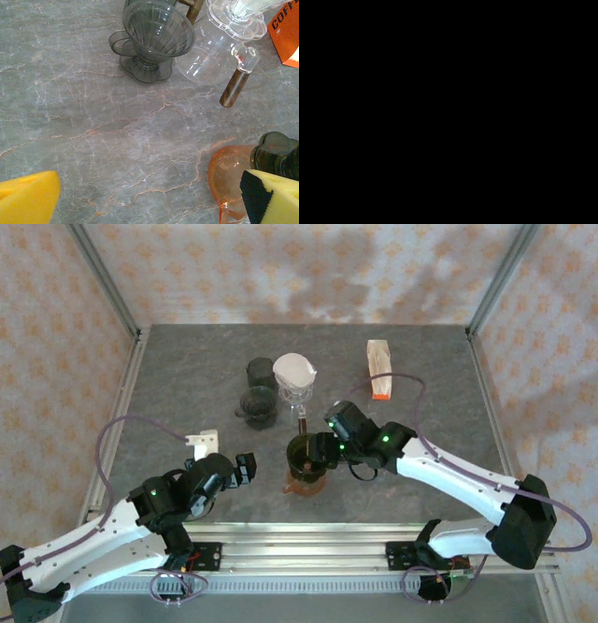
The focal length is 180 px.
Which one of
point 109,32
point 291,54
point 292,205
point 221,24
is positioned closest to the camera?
point 292,205

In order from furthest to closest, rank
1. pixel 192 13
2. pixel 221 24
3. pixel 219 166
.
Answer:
pixel 192 13, pixel 219 166, pixel 221 24

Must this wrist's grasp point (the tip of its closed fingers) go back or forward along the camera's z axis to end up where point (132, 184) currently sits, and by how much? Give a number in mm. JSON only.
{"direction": "forward", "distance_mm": 147}

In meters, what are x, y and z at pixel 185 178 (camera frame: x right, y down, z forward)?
(0.055, 0.095, 0.263)

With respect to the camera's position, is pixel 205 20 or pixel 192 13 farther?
pixel 192 13

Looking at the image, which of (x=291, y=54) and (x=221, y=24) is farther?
(x=291, y=54)

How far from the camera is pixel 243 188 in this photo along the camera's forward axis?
3.59 inches

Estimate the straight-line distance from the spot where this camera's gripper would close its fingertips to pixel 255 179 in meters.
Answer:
0.049

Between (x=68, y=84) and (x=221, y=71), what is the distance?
287 mm

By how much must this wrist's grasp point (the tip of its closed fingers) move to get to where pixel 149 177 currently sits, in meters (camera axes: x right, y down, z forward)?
(0.002, 0.054, 0.156)

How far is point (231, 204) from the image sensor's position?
0.789 ft

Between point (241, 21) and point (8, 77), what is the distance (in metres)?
0.332

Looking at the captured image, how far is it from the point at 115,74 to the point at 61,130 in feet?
0.400

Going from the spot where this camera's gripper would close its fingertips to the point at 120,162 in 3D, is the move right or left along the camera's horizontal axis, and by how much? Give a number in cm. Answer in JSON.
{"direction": "left", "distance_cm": 3.7}

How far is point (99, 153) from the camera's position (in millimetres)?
245

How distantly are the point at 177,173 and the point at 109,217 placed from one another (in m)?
0.106

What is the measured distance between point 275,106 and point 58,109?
404 millimetres

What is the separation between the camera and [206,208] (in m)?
0.254

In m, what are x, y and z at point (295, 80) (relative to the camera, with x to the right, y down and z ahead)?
(0.348, -0.075, 0.427)

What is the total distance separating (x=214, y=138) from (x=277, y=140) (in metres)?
0.114

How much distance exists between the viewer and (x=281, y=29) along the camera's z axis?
1.441 ft

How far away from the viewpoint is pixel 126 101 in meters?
0.286

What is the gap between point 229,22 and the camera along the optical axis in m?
0.247

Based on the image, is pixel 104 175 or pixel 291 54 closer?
pixel 104 175

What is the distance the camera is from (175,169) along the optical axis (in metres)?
0.264

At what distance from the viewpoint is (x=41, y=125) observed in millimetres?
239

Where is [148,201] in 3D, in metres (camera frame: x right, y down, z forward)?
(0.002, 0.116, 0.237)
